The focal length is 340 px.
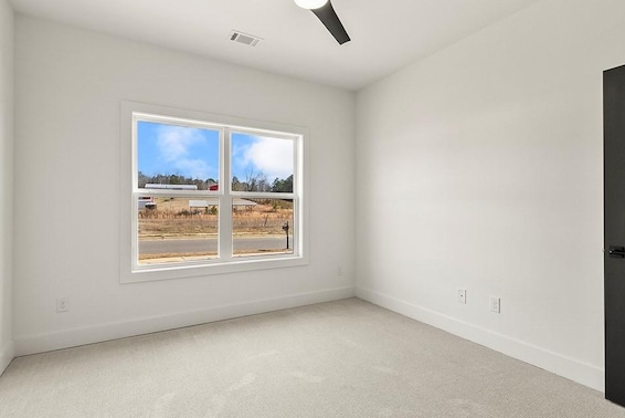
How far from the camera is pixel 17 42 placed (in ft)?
9.21

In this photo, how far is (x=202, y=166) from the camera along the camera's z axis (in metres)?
3.74

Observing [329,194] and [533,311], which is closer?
[533,311]

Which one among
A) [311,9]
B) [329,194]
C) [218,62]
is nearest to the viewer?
[311,9]

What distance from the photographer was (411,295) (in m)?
3.76

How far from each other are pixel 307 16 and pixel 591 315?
3.04 meters

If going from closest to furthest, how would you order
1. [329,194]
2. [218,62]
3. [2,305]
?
[2,305]
[218,62]
[329,194]

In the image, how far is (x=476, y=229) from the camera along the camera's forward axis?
308 centimetres

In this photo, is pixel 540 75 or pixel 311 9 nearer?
pixel 311 9

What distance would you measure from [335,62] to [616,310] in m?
3.18

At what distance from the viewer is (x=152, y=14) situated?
2.80 metres

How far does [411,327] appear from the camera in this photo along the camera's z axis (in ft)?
11.2

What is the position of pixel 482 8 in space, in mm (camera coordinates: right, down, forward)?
(1333, -1576, 2667)

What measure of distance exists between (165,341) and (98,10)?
2802 mm

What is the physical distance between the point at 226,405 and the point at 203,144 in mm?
2576

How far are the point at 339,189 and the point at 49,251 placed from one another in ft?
10.1

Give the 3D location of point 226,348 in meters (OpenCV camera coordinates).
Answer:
(-0.72, 1.17, 2.92)

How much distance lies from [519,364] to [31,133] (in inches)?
169

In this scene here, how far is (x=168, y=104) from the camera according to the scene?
3405 millimetres

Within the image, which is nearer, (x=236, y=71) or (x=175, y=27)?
(x=175, y=27)

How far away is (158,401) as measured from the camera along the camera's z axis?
215cm

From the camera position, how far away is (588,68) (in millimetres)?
2308

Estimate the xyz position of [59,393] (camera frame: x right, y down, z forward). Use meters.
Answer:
(-1.62, 1.18, 2.25)
